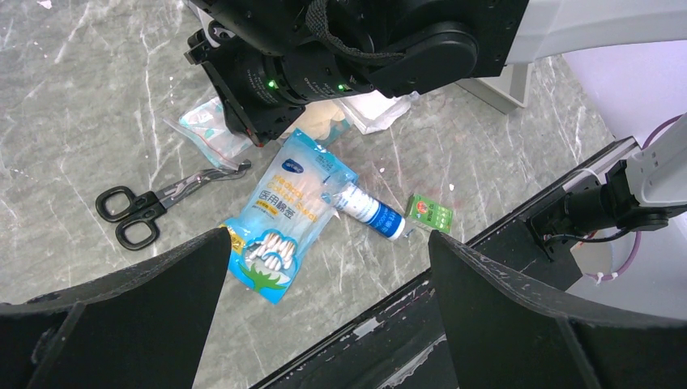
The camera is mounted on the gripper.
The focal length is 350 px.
Prompt: How far ahead along the tool axis is the scissors from the TCP? (in centimeters)
Response: 11.9 centimeters

Prompt: Would lining up on the scissors mean heading right?
Response: No

